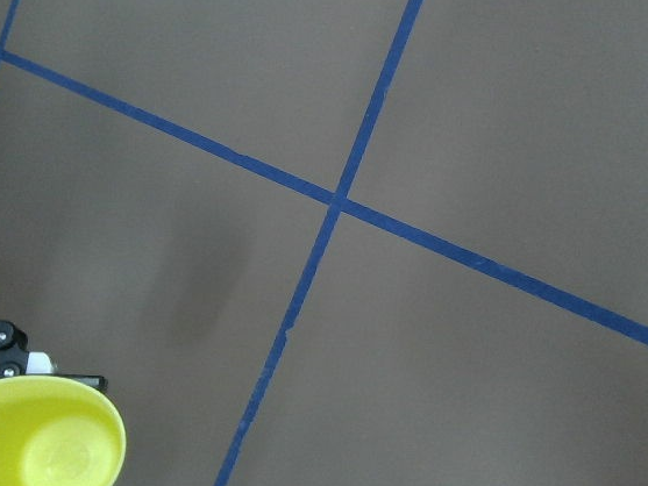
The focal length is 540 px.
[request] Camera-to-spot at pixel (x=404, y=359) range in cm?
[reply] Around 36.3 centimetres.
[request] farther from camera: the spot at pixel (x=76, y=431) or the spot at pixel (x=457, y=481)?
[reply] The spot at pixel (x=457, y=481).
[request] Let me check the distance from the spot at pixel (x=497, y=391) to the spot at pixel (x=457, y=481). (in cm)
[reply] Around 6.6 centimetres.
